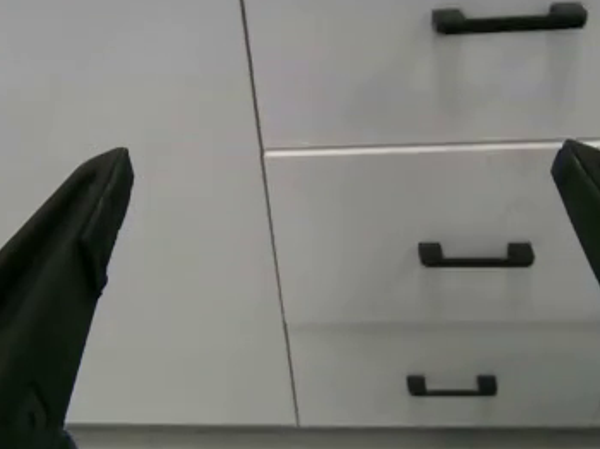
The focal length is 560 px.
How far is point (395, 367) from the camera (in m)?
0.62
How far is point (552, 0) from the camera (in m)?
0.39
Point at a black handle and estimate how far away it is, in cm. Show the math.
Location: (566, 17)
Opposite edges: (432, 22), (586, 15)
Apparent size = sqrt((586 - 432)**2 + (22 - 15)**2) = 154 px
True size ~ 10.1 cm
Distance = focal length * true size / apparent size = 560 * 10.1 / 154 = 36.7 cm
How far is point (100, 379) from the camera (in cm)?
63.3
